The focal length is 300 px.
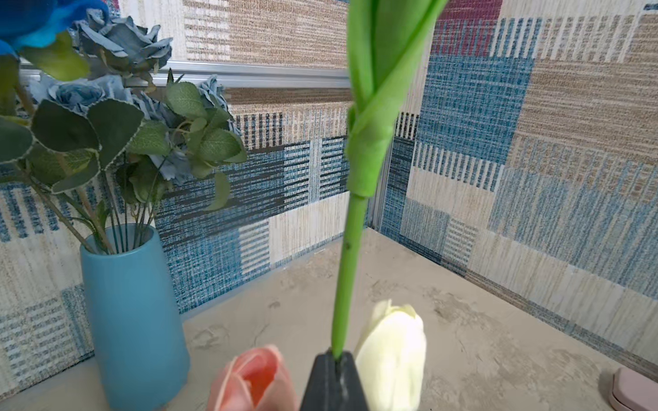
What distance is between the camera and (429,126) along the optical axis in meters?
0.72

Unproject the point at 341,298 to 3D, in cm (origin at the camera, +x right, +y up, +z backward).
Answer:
(0.3, -2.5, -8.7)

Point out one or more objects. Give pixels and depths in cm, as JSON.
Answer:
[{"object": "raised tulip", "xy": [351, 264], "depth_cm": 8.3}]

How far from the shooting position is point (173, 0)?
391mm

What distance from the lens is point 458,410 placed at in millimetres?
418

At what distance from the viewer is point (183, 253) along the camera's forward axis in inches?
21.05

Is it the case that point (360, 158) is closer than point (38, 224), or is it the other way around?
point (360, 158)

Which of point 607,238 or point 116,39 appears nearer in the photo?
point 116,39

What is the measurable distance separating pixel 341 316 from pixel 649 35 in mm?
635

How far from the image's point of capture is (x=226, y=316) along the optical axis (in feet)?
1.77

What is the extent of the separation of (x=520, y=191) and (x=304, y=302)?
0.49 meters

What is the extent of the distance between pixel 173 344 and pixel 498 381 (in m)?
0.47

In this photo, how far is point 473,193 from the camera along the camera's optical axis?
2.238ft

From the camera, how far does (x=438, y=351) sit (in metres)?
0.50

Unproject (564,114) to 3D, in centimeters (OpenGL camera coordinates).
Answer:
(42.1, 15.2, -52.4)

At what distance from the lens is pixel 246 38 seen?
477mm

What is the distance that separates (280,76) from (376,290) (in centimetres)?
42.7

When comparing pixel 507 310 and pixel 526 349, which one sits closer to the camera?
pixel 526 349
